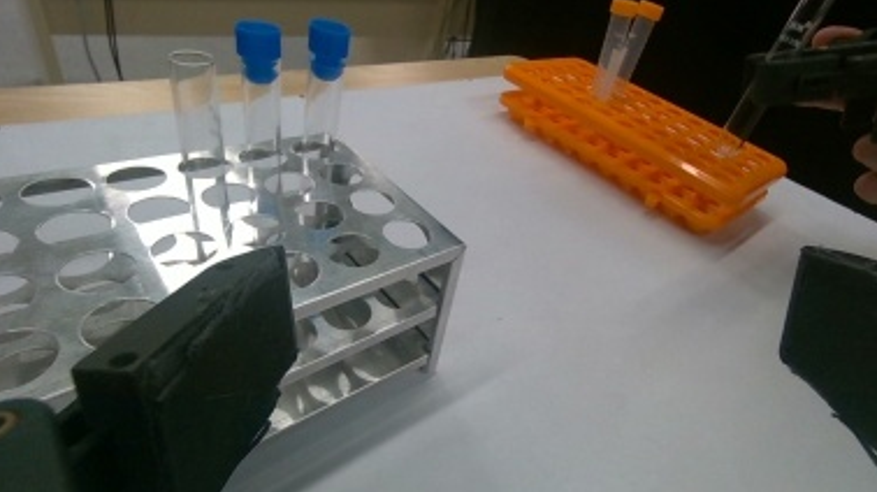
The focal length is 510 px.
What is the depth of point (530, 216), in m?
0.364
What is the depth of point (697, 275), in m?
0.354
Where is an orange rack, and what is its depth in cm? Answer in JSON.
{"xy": [650, 145], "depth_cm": 39.7}
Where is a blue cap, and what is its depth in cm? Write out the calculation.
Location: (330, 35)
Edge pixels: (329, 19), (329, 80)
Apparent size = 80 - 19 = 61 px
True size ~ 2.3 cm
Depth = focal length * true size / apparent size = 510 * 2.3 / 61 = 19.2 cm
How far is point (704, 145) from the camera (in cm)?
42.1
